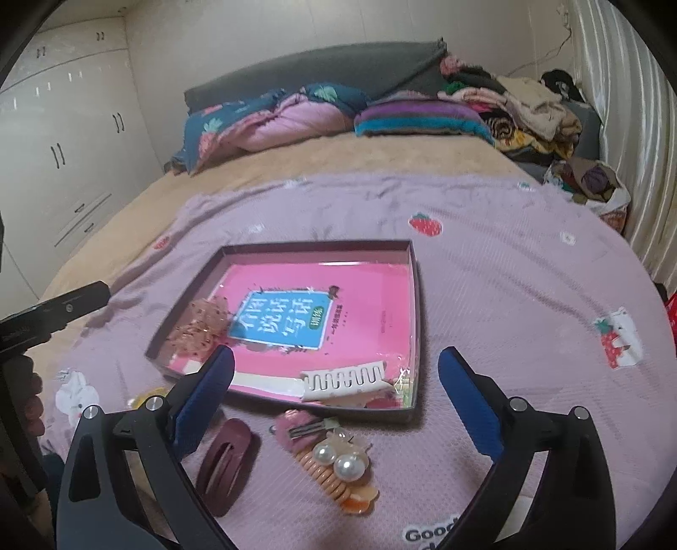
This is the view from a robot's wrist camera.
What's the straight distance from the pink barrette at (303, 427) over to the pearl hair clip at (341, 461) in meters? roughly 0.041 meters
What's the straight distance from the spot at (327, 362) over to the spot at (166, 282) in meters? roughly 0.337 meters
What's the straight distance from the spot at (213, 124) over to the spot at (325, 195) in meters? roughly 0.969 meters
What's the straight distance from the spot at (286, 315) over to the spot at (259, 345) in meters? roughly 0.050 meters
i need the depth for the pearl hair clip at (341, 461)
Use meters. roughly 0.159 meters
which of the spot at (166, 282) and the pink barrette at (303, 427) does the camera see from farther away the spot at (166, 282)
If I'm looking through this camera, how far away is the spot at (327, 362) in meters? roughly 0.255 meters
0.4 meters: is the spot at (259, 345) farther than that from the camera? no
